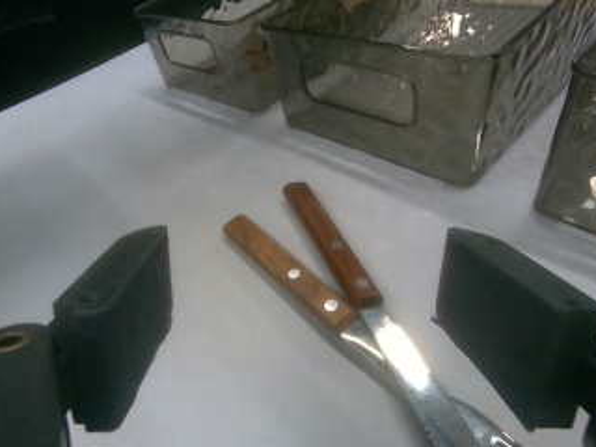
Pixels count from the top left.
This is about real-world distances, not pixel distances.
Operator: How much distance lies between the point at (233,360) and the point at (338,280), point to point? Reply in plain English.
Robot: I get 61 mm.
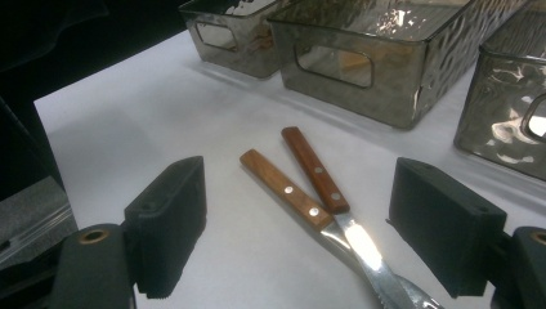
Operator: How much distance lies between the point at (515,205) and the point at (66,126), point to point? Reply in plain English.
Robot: I get 466 mm.
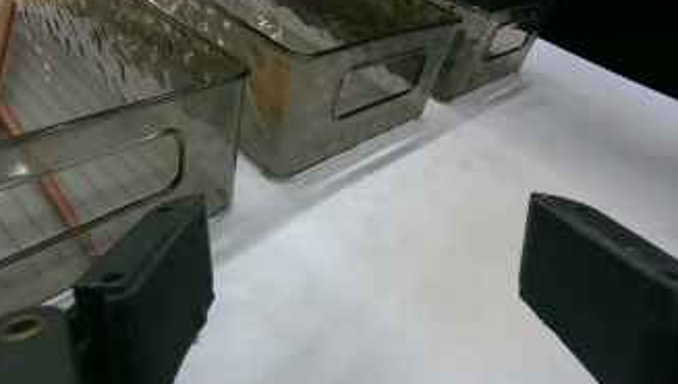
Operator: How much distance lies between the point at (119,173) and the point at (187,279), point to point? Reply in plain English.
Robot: I get 163 mm.
